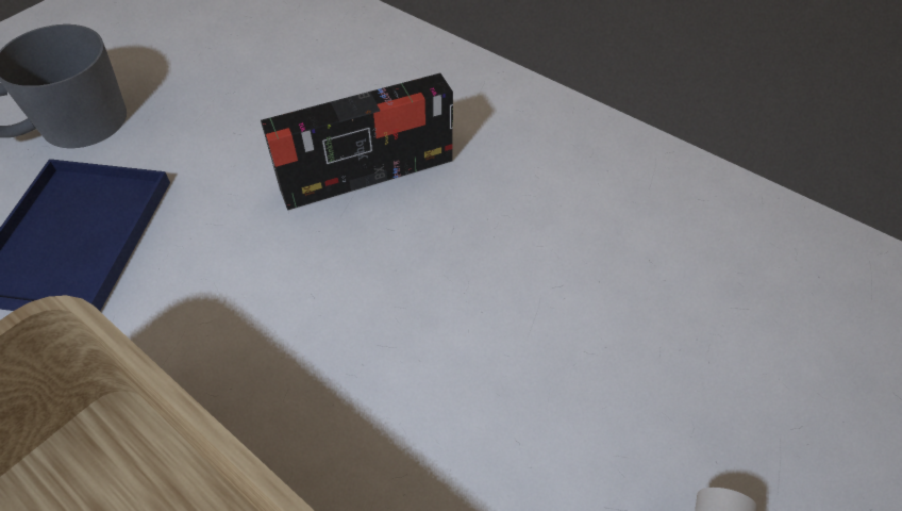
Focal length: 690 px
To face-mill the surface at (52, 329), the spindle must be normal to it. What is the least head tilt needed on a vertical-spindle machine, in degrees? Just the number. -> 90
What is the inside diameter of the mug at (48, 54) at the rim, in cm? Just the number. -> 7.9
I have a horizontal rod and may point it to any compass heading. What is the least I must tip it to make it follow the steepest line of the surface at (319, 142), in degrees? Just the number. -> 90
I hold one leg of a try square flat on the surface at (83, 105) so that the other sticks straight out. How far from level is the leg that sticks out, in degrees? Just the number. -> 5
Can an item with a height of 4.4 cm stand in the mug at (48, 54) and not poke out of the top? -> Yes.
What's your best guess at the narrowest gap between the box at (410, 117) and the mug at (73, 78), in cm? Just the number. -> 16.1
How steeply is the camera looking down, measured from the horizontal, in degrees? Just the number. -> 52
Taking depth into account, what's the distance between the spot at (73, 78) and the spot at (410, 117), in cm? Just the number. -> 26.4
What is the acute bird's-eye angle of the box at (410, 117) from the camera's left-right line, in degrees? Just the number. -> 23
